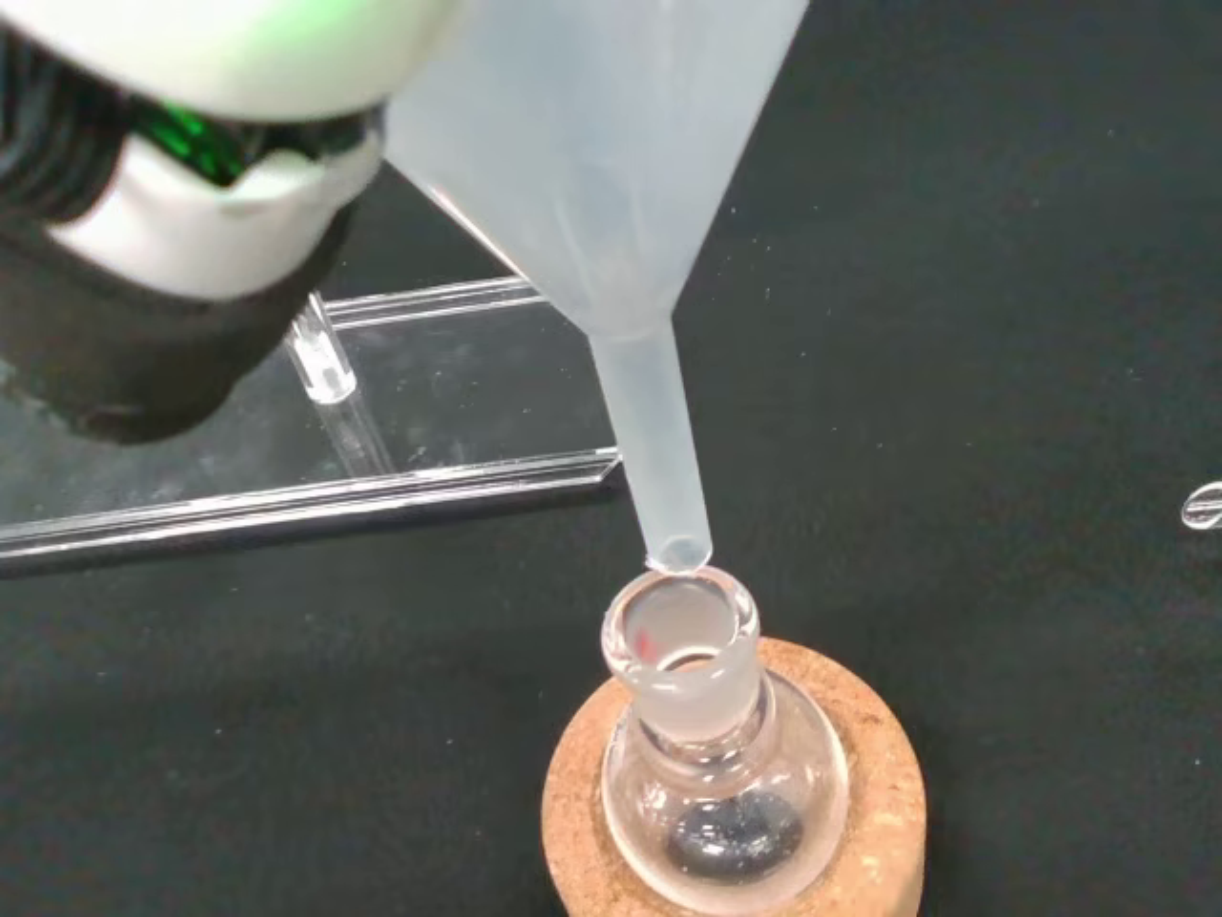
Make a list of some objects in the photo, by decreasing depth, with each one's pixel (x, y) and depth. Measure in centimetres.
clear acrylic tray: [386, 405], 37.5 cm
clear glass flask: [724, 786], 21.6 cm

